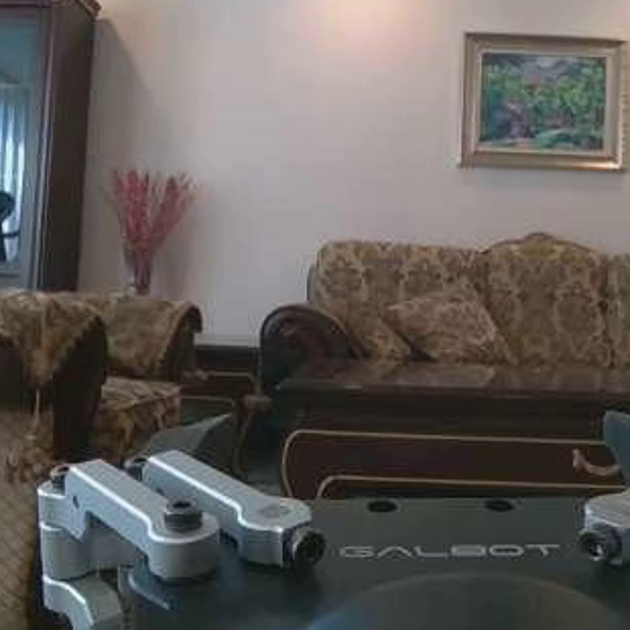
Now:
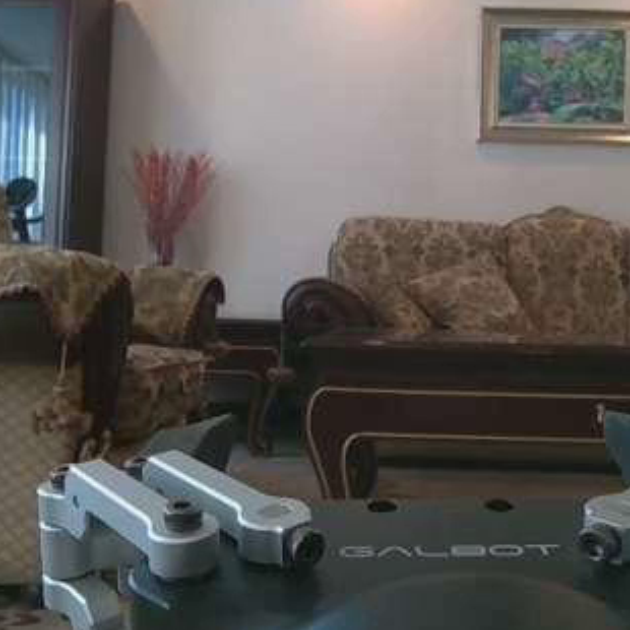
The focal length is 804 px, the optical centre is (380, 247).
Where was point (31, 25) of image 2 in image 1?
[10, 43]
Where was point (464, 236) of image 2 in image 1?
[444, 262]
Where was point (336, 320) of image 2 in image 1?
[314, 349]
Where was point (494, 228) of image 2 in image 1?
[474, 254]
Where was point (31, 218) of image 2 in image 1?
[8, 233]
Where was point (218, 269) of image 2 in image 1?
[196, 296]
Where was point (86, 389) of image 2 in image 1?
[58, 435]
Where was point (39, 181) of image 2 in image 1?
[17, 197]
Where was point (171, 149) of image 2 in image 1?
[151, 168]
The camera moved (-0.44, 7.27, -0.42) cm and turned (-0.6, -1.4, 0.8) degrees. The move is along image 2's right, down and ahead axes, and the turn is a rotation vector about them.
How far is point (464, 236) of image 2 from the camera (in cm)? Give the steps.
In image 1: (444, 262)
Lens distortion: small
With the camera's turn undone = (444, 262) rotated by (0.6, 1.4, -0.8) degrees = (464, 253)
Parallax in y = 253 − 236 = 17 px
Pixels from centre = 253 − 247 = 6 px
Depth = (focal length × move down − pixels from centre × move ahead) ÷ parallax = (804 × 7.27 − 6 × (-0.42)) ÷ 17 = (5845.08 − (-2.52)) ÷ 17 = 5847.6 ÷ 17 = 344.0 cm
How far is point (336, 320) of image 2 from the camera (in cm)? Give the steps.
In image 1: (314, 349)
Lens distortion: small
With the camera's turn undone = (314, 349) rotated by (0.6, 1.4, -0.8) degrees = (335, 341)
Parallax in y = 341 − 320 = 21 px
Pixels from centre = 341 − 247 = 94 px
Depth = (focal length × move down − pixels from centre × move ahead) ÷ parallax = (804 × 7.27 − 94 × (-0.42)) ÷ 21 = (5845.08 − (-39.48)) ÷ 21 = 5884.56 ÷ 21 = 280.2 cm
